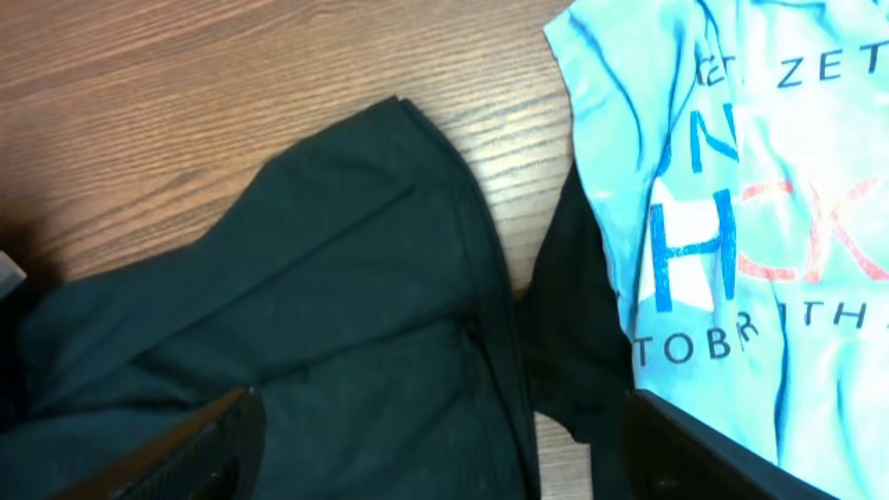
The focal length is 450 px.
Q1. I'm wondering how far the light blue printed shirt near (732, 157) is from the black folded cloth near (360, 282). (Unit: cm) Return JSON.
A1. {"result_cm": 22.8}

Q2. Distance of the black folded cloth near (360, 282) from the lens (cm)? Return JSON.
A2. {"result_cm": 30.1}

